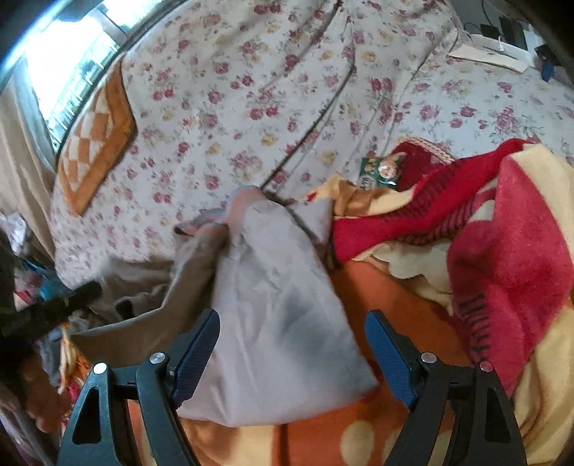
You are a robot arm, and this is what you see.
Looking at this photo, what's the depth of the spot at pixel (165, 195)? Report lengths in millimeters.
Roughly 384 mm.
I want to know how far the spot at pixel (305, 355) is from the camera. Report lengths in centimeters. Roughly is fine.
Roughly 14 cm.
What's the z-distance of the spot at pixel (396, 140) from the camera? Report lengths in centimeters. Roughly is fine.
Roughly 26 cm.
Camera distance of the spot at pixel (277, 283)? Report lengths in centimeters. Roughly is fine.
Roughly 19 cm.
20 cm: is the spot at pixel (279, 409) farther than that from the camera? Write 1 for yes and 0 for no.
0
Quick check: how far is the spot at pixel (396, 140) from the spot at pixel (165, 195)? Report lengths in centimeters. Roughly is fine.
Roughly 42 cm.
